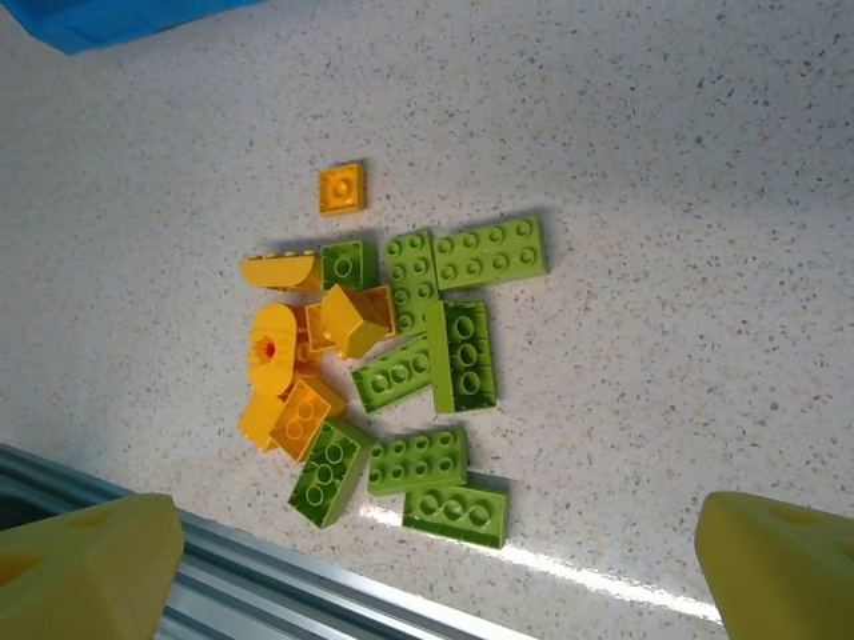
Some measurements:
- Work out how far the gripper fingertips are from the green lego near (502,252). Answer in meters. Answer in a sentence.
- It measures 0.225 m.
- Does the orange lego near (312,403) sit on the left-hand side of the gripper in this picture?
- Yes.
- Are my finger tips less than 0.5 m off from the green brick near (424,460)?
- Yes.
- Tool tip moves 0.39 m along its heading. Still short of the orange lego near (312,403) afterwards?
- No.
